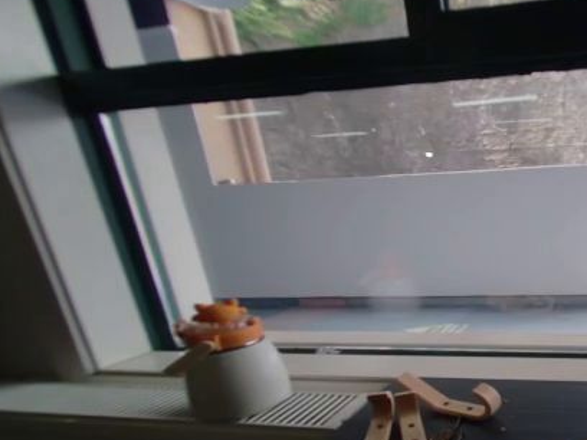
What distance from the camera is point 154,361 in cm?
115.4

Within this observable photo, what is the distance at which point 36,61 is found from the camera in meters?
1.10

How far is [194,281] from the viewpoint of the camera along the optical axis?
1.26m

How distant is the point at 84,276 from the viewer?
1134mm

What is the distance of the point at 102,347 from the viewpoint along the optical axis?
43.92 inches

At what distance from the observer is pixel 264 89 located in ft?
3.01

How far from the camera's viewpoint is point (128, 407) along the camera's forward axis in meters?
0.89

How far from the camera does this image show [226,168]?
14.793ft
